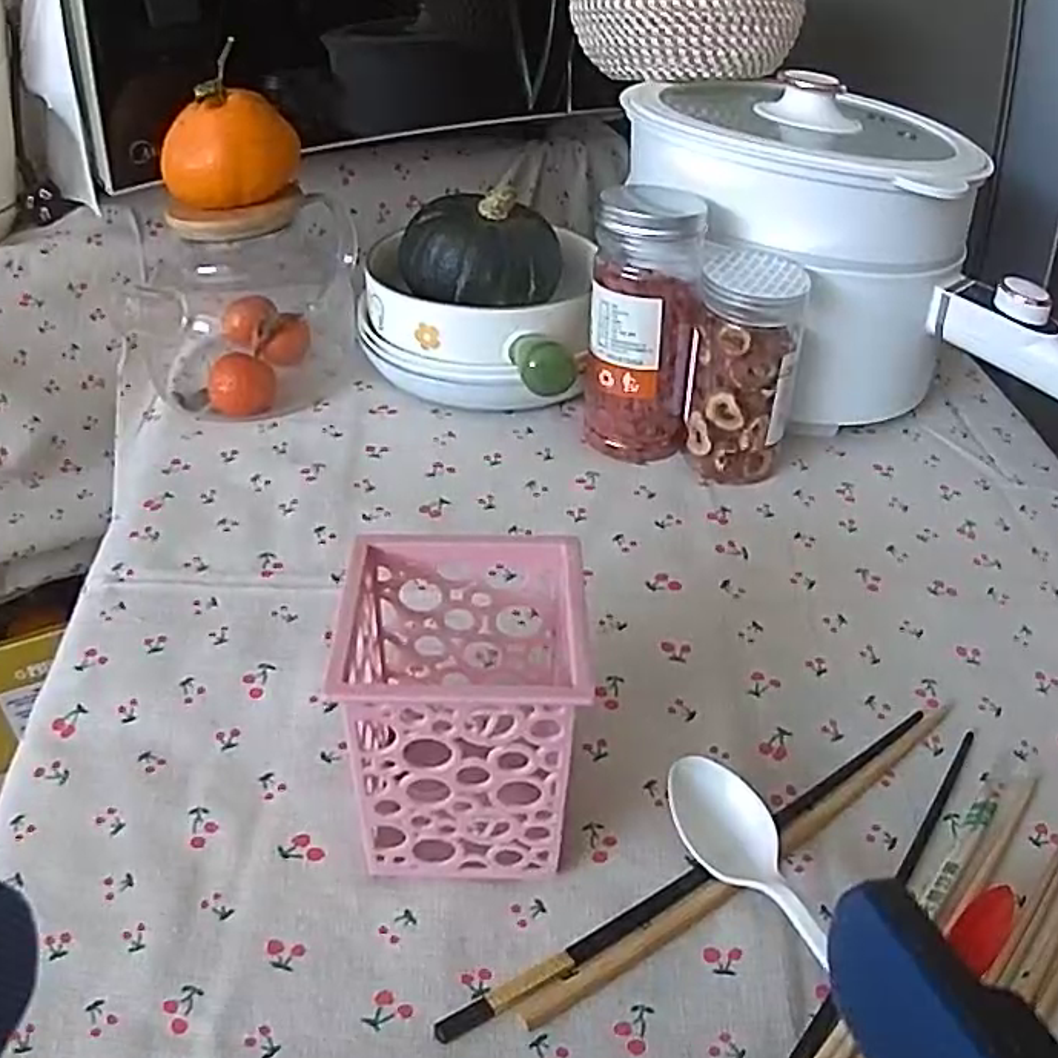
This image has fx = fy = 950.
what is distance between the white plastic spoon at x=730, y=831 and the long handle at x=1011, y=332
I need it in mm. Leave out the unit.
338

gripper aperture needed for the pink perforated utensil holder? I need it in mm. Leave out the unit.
66

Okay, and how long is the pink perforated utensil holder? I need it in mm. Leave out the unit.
118

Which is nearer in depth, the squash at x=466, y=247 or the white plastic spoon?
white plastic spoon

